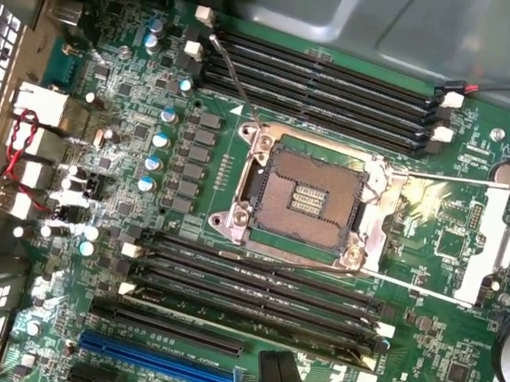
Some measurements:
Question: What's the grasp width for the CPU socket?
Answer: approx. 0.059 meters

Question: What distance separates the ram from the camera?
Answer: approx. 0.203 meters

